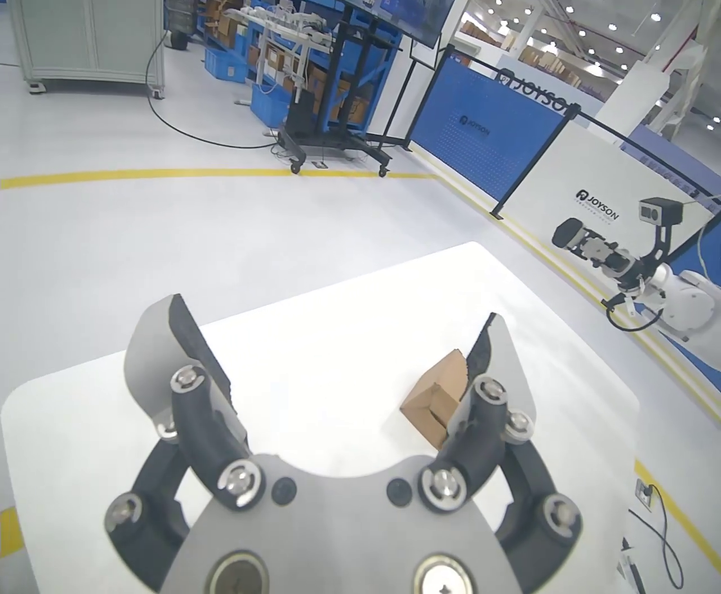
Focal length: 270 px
- Where along the depth axis is the spot at (396, 235), counting from the camera?
A) 151.5 inches
B) 75.2 inches
C) 37.4 inches
- B)
- Range to the spot at (404, 417)?
A) 26.5 inches
B) 14.2 inches
- B)
- is the camera less than 50 inches away from the spot at (622, 174)
A) Yes
B) No
- B)
- Tell me how far it is between the spot at (404, 417) and the spot at (541, 363).
A) 14.9 inches
B) 4.9 inches
C) 8.5 inches
- A)
